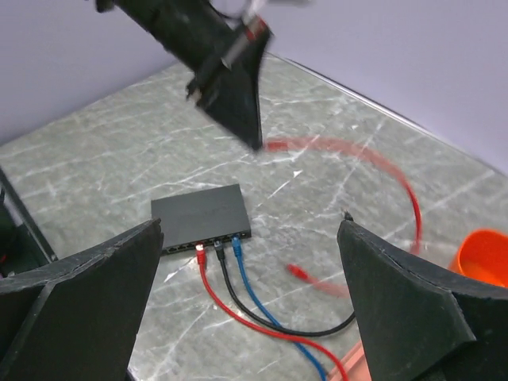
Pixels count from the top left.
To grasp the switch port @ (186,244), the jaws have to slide left.
